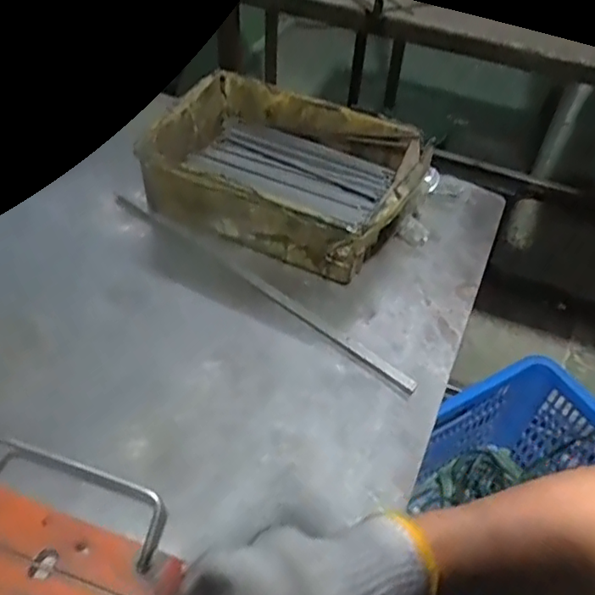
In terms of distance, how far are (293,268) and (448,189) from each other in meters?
0.204

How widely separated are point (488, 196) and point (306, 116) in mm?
215

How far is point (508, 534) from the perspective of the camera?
1.005ft

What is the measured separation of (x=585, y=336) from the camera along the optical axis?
4.927 feet

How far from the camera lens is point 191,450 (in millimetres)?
445

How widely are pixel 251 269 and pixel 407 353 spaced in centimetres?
16.3

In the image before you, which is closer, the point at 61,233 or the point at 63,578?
the point at 63,578

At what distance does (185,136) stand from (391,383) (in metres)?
0.328

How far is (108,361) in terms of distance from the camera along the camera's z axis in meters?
0.480

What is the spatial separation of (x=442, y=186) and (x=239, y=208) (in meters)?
0.234

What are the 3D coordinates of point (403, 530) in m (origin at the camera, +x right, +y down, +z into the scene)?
(0.050, 0.111, 0.287)

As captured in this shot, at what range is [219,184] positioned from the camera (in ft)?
1.754

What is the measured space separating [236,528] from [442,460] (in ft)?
2.687

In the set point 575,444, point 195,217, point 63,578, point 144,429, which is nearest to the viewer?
point 63,578

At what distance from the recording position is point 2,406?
445 mm

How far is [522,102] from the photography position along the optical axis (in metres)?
1.643

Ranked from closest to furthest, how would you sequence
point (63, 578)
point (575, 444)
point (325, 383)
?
point (63, 578)
point (325, 383)
point (575, 444)

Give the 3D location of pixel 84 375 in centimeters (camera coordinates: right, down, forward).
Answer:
(-16.6, 6.0, 46.7)

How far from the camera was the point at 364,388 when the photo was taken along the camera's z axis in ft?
1.626

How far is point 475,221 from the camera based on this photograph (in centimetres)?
63.0

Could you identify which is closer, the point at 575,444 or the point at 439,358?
the point at 439,358

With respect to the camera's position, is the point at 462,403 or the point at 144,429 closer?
the point at 144,429

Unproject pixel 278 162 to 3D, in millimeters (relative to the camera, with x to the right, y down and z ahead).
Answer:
(-20, -142, 630)
